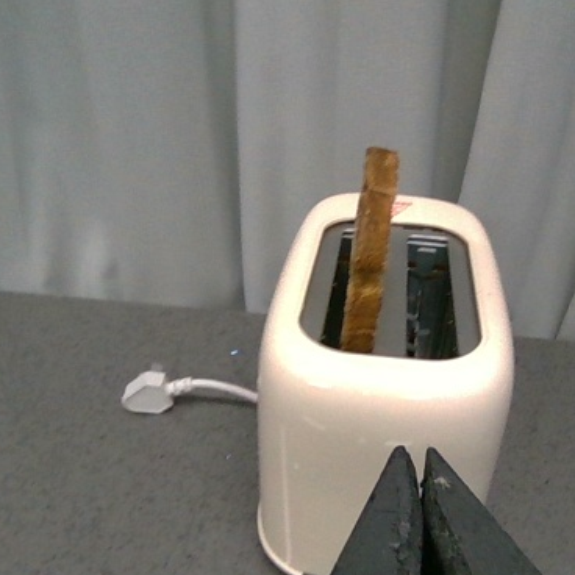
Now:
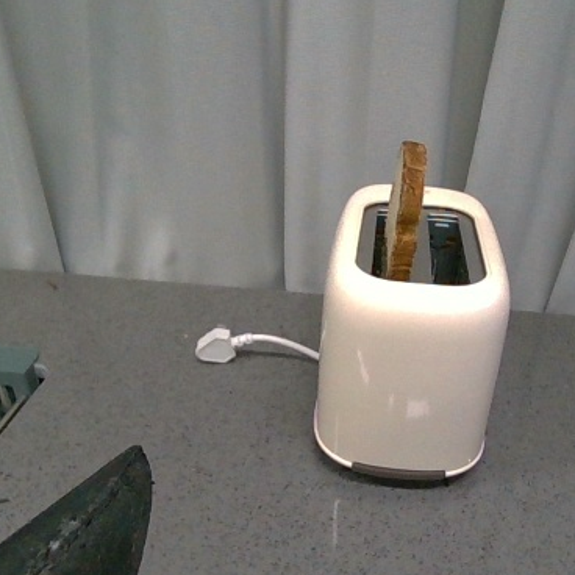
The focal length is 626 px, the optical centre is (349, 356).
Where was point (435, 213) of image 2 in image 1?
[418, 234]
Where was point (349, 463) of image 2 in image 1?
[298, 574]
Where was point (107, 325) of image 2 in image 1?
[22, 360]
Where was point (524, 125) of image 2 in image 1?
[535, 116]
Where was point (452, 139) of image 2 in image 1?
[444, 132]
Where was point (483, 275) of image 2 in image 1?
[476, 340]
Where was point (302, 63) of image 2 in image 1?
[253, 34]
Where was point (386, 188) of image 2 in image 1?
[354, 201]
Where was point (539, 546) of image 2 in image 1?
out of view
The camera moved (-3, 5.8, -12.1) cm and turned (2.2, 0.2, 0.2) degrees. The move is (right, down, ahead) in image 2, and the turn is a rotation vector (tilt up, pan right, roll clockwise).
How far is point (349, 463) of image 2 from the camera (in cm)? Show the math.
Same point in image 1: (298, 574)
Lens distortion: small
Corrected for the turn = (298, 574) rotated by (-2.2, -0.2, -0.2) degrees = (296, 602)
Shift in y = 602 − 463 = 139 px
Pixels from centre = 602 − 356 = 246 px
Depth = (focal length × move down − pixels from centre × move ahead) ÷ shift = (626 × 5.8 − 246 × (-12.1)) ÷ 139 = (3630.8 − (-2976.6)) ÷ 139 = 6607.4 ÷ 139 = 47.5 cm
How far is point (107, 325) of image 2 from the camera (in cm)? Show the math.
Same point in image 1: (22, 360)
Lens distortion: small
Corrected for the turn = (22, 360) rotated by (-2.2, -0.2, -0.2) degrees = (19, 385)
Shift in x = 19 − 107 = -88 px
Pixels from centre = 19 − 349 = -330 px
Depth = (focal length × move right − pixels from centre × move ahead) ÷ shift = (626 × (-3) − (-330) × (-12.1)) ÷ (-88) = (-1878 − 3993) ÷ (-88) = -5871 ÷ (-88) = 66.7 cm
